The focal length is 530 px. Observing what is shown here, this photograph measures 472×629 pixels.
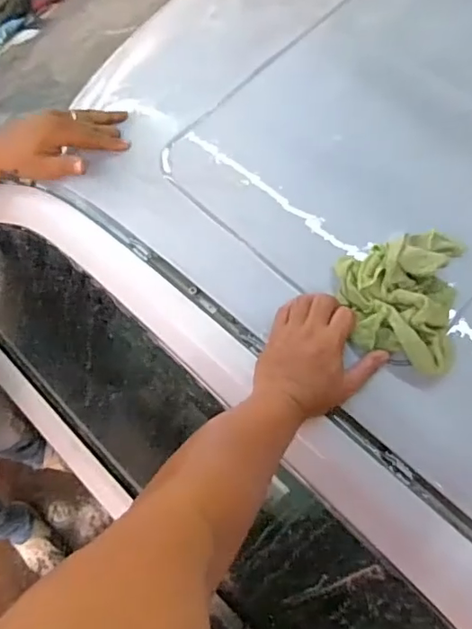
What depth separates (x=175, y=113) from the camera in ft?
2.458

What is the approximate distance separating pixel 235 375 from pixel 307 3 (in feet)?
1.949

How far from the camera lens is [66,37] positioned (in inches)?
39.98

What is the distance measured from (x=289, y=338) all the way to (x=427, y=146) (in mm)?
375

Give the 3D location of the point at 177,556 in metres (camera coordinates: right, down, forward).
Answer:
(-0.031, 0.128, 0.280)

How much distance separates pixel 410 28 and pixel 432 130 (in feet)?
0.555

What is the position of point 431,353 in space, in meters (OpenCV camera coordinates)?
(0.212, 0.042, 0.563)

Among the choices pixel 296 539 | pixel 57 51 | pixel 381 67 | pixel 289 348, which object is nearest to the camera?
pixel 289 348

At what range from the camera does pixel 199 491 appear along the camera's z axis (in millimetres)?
323

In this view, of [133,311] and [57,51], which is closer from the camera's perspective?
[133,311]

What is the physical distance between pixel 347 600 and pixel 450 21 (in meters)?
0.823

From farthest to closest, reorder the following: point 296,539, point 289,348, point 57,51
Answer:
point 57,51
point 296,539
point 289,348

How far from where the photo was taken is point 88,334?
816 mm

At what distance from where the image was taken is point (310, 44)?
77.8 cm

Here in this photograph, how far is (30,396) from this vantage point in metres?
1.107

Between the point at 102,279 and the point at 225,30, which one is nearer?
the point at 102,279

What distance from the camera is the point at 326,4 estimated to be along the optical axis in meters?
0.806

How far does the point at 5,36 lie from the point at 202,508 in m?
1.415

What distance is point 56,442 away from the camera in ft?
3.545

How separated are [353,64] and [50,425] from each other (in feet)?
2.836

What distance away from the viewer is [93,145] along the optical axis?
2.343ft

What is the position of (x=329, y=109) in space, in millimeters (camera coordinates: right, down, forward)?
(133, -293, 747)

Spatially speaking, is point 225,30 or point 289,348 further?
point 225,30
